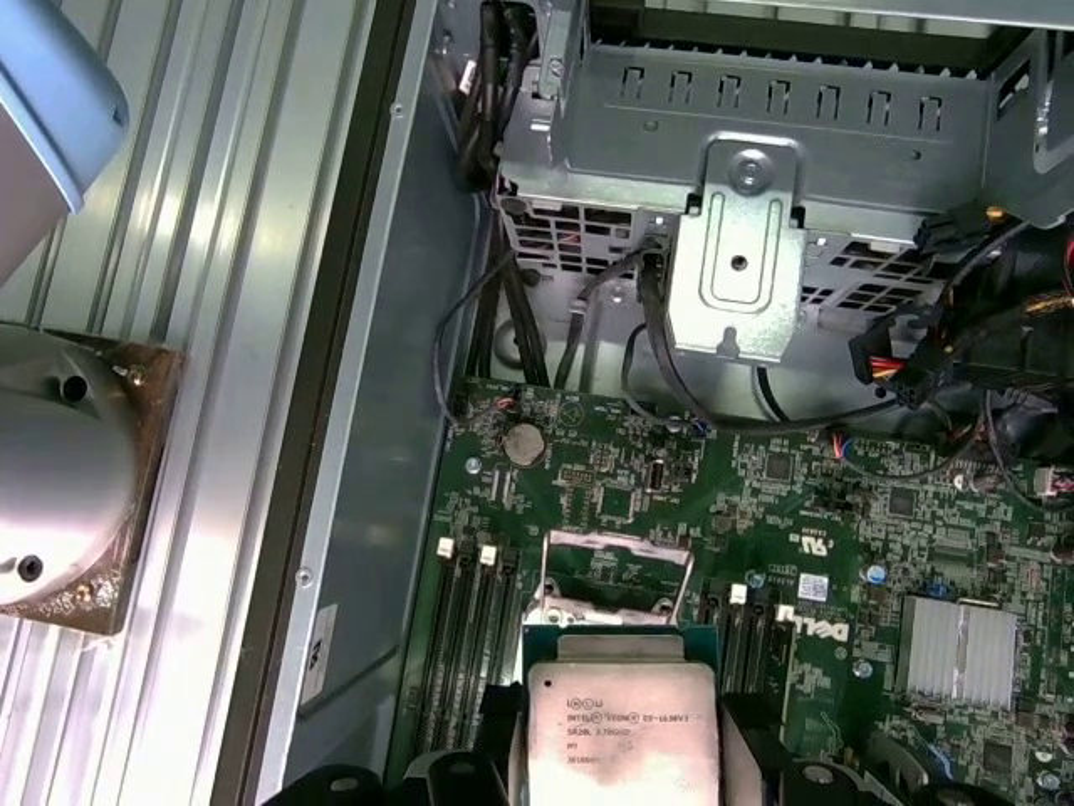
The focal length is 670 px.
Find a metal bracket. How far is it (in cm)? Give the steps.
Pixel: (740, 247)
Opposite edges: (726, 355), (753, 143)
Size in pixels = √((753 − 726)² + (355 − 143)²) = 214 px
Physical size ≈ 8.2 cm
Distance = focal length × physical size / size in pixels = 670 × 8.2 / 214 = 25.7 cm
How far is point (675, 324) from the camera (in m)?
0.249
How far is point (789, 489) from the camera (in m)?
0.319
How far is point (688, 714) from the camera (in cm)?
13.8
